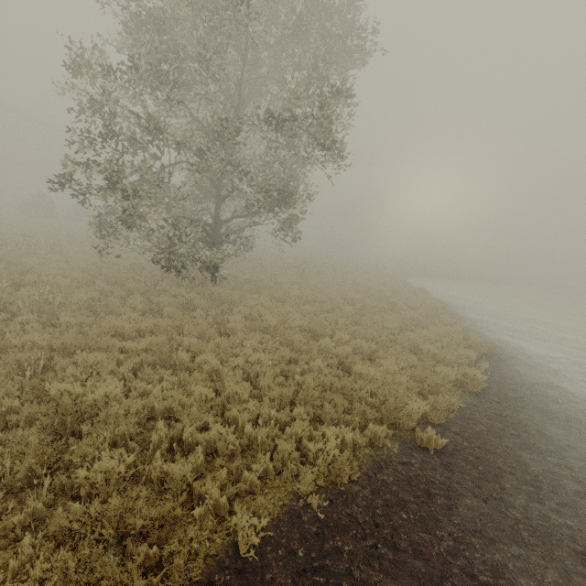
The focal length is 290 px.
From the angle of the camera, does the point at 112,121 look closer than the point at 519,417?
No

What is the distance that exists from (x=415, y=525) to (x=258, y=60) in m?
14.7

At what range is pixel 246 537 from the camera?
3.47 metres

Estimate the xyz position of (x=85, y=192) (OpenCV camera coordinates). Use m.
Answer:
(-7.13, -3.45, 10.08)

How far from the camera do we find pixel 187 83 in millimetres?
11680

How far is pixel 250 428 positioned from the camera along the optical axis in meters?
5.35

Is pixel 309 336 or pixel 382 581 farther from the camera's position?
pixel 309 336

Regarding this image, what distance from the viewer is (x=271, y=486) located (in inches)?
180

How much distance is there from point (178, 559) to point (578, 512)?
6514 mm

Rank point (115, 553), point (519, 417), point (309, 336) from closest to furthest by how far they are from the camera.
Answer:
point (115, 553) → point (519, 417) → point (309, 336)

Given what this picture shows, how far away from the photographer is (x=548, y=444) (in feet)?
22.5

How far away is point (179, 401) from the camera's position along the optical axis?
5.78 meters

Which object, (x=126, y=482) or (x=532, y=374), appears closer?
(x=126, y=482)

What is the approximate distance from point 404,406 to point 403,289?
19.4 m

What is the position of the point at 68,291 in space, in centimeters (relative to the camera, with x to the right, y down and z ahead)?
(-855, -5, 1115)

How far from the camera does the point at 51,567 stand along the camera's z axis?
9.82 feet

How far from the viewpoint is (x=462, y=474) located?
548cm

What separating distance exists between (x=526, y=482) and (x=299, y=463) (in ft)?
14.4

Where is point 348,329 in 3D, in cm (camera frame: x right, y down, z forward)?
(223, 146, 1180)

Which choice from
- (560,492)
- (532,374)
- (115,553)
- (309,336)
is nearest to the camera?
(115,553)

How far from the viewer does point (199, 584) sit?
3242 millimetres

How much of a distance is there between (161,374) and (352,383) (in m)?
4.72
